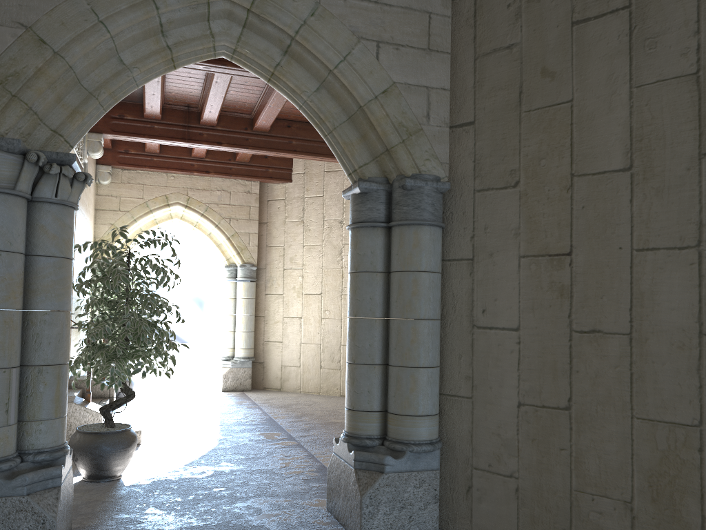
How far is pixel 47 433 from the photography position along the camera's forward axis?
2.59 m

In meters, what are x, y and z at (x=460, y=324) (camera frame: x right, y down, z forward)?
(0.54, 0.16, 3.05)

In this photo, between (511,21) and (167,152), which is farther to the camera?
(167,152)

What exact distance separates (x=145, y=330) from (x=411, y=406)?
1951 millimetres

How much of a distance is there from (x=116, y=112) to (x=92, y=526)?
4.83 metres

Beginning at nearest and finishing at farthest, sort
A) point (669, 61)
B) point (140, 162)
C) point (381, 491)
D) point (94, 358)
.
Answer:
point (669, 61), point (381, 491), point (94, 358), point (140, 162)

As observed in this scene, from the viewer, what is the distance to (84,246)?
150 inches

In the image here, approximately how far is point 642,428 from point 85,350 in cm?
315

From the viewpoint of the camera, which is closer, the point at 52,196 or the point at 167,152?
the point at 52,196

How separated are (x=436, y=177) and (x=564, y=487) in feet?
5.06

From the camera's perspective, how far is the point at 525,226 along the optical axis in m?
2.83

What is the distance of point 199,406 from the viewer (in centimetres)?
700

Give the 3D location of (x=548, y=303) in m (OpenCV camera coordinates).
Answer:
(0.87, 0.04, 2.73)

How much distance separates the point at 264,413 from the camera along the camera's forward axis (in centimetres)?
662

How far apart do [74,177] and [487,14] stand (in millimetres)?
2113

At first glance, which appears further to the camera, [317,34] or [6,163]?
[317,34]

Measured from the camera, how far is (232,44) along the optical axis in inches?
114

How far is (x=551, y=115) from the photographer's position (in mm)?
2765

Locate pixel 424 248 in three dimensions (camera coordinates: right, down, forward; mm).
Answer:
(347, -220, 2968)

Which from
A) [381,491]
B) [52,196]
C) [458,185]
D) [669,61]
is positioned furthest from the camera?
[458,185]

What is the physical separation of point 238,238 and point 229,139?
6.19 feet

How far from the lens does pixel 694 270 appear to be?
7.66 ft

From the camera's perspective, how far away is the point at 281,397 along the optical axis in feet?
25.8
